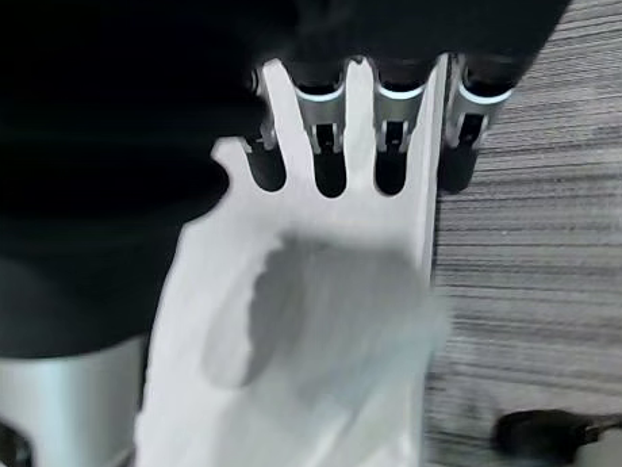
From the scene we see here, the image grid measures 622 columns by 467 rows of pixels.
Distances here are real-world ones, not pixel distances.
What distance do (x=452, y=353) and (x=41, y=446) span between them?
0.541 metres

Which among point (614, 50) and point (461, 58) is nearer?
point (461, 58)

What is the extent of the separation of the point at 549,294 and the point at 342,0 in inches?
21.40

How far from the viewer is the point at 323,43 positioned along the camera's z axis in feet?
0.272

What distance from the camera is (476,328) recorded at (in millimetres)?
538

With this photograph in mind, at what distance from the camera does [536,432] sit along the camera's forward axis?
474 millimetres

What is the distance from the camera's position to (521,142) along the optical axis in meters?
0.585

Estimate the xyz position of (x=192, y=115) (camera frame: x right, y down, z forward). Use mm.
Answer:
(-16, -16, 63)

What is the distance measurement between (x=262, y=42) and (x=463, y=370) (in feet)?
1.790

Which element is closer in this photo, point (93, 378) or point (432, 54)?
point (93, 378)

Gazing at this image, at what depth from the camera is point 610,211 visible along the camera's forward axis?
20.27 inches

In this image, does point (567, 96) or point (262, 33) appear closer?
point (262, 33)

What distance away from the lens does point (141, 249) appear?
64mm

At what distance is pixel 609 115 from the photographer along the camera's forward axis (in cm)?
54.7

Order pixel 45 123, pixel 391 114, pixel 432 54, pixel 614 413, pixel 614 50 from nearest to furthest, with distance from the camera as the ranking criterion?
pixel 45 123 < pixel 432 54 < pixel 391 114 < pixel 614 413 < pixel 614 50

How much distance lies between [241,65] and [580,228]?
0.576 metres

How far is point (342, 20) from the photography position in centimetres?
7.6

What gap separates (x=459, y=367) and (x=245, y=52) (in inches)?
21.51

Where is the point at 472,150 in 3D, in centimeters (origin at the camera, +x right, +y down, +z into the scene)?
(5.6, -2.9, 14.8)

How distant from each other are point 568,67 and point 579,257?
10.66 inches

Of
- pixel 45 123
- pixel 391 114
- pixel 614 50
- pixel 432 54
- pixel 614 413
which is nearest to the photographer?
pixel 45 123

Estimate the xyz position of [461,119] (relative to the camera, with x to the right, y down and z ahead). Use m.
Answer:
(0.047, -0.035, 0.133)

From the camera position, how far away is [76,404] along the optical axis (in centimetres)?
6.5
